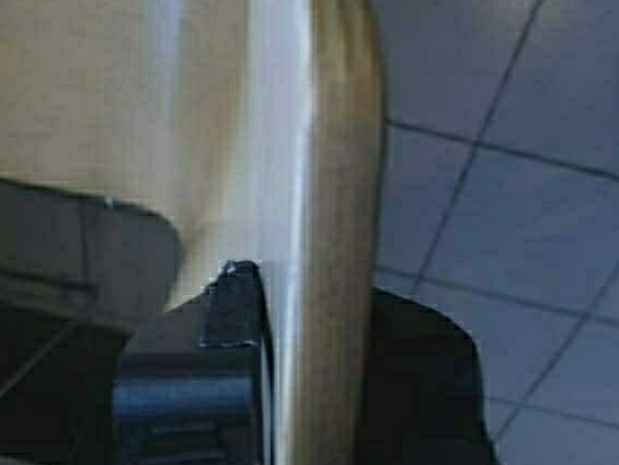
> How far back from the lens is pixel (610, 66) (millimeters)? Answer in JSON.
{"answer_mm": 830}
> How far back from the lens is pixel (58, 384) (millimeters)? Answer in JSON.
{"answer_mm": 1407}
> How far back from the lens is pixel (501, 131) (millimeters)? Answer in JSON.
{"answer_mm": 916}
